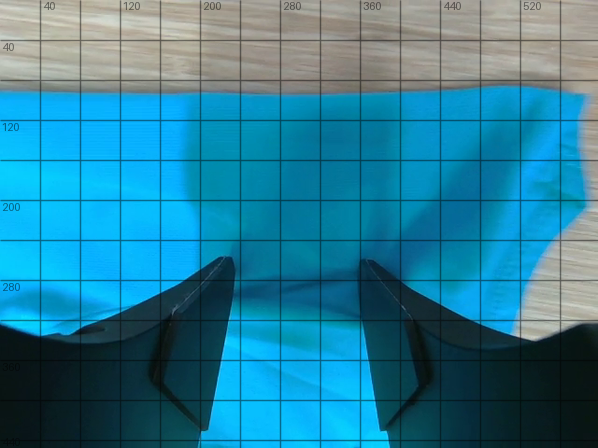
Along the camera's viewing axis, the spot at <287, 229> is 147 millimeters out.
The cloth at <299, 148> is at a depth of 136 millimeters.
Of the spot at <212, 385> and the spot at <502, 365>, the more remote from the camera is the spot at <212, 385>.
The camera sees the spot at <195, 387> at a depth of 97 millimeters.
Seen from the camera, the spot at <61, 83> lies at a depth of 141 millimeters.
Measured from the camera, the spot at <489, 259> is 141 millimeters away.
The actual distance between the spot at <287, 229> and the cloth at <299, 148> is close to 32 millimeters.
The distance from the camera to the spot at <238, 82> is 133 millimeters.
